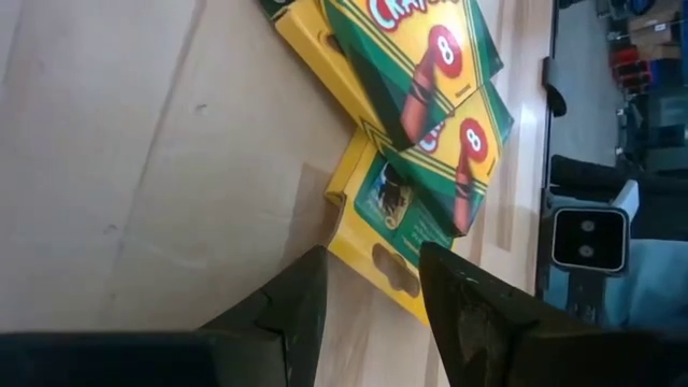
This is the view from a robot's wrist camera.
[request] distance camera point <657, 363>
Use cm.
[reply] Approx. 3.5 cm.
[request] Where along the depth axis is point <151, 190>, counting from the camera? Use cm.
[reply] Approx. 7.3 cm.
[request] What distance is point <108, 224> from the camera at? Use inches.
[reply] Approx. 2.7 in.
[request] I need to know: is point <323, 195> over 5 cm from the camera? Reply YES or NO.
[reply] YES.
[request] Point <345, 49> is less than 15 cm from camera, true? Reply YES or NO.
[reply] YES.
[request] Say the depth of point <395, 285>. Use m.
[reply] Approx. 0.117 m.
